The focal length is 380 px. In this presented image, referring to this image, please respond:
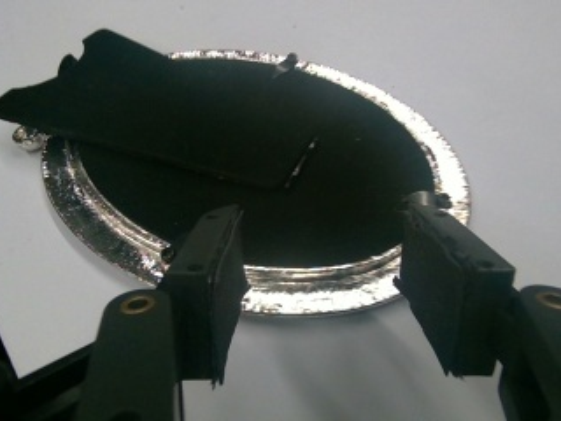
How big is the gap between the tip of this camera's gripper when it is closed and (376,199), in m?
0.033

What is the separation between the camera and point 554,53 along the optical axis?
198 millimetres

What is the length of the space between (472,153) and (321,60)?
9.0cm

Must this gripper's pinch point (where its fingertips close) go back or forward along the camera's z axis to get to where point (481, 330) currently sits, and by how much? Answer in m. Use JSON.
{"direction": "back", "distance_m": 0.045}

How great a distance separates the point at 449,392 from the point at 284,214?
0.073 meters

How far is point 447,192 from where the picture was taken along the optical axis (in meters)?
0.135

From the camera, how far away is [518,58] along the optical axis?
196mm

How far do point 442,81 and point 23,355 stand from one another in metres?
0.206

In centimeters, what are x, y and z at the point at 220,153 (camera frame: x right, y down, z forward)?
(-2.3, -2.2, 14.8)

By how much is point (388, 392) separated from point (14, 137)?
17.6 centimetres

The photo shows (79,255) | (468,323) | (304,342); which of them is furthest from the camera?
(79,255)

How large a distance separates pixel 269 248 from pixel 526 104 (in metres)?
0.148

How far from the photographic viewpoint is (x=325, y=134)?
0.158 metres

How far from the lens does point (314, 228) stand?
0.404ft

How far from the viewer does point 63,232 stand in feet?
0.479

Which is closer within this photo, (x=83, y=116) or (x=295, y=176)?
(x=295, y=176)

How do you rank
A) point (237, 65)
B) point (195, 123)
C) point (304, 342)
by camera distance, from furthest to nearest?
point (237, 65) → point (195, 123) → point (304, 342)

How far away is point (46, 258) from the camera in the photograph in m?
0.139

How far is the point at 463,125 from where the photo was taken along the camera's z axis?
17.0 cm

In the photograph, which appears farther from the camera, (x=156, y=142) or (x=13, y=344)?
(x=156, y=142)

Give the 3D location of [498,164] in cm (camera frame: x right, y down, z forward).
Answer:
(9.2, -2.0, 15.7)

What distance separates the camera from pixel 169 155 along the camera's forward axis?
14.7 centimetres

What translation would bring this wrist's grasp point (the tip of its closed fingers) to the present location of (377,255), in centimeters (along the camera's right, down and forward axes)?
(1.8, 0.5, 0.2)

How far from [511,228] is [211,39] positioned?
0.179 meters

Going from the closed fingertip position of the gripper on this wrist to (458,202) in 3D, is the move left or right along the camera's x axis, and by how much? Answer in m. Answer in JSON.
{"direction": "right", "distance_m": 0.051}

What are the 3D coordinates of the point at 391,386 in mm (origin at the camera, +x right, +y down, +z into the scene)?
(33, 52, 112)

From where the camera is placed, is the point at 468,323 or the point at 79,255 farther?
the point at 79,255
